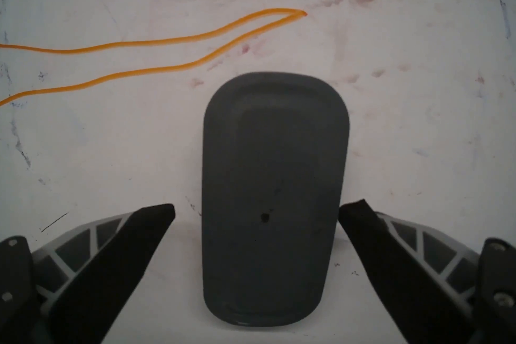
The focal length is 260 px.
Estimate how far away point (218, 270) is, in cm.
11.2
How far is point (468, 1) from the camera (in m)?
0.111
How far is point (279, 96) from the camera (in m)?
0.087
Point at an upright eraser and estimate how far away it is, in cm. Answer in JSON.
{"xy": [274, 198], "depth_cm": 10.3}
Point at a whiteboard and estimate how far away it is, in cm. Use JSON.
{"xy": [432, 176], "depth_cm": 13.1}
